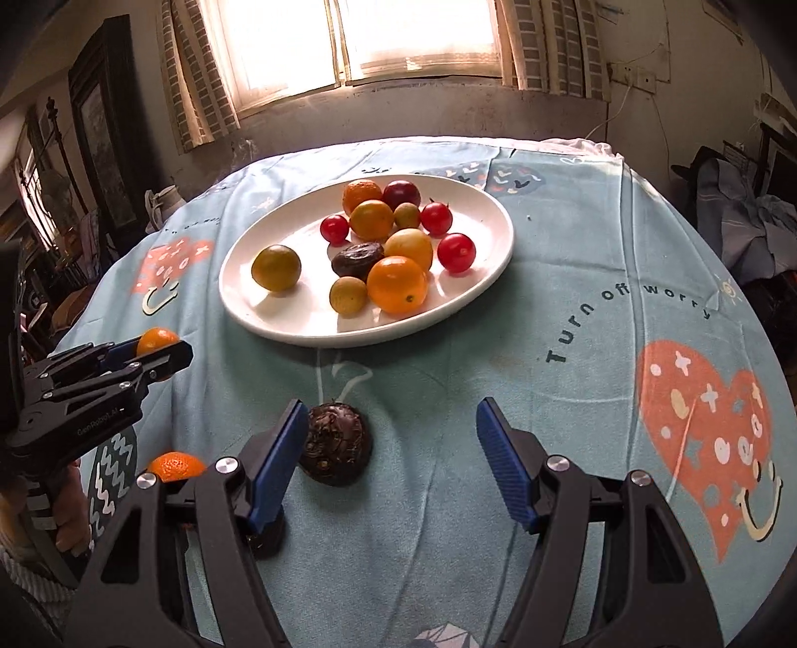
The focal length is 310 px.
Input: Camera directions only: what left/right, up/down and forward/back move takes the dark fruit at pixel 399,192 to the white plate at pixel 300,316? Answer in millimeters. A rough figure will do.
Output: 76 millimeters left, then 127 millimeters down, then 66 millimeters back
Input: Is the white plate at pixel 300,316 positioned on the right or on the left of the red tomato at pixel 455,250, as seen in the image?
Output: Left
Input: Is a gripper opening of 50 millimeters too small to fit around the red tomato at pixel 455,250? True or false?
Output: False
